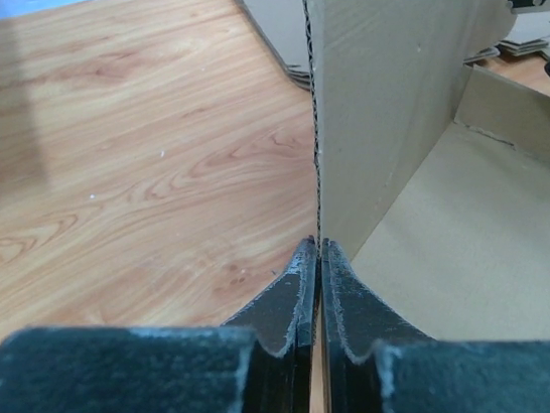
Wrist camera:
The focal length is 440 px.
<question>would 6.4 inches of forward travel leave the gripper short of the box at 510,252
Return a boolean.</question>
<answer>False</answer>
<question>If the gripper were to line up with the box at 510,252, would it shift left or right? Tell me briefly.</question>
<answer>To grasp the box at 510,252, the jaws have to slide right.</answer>
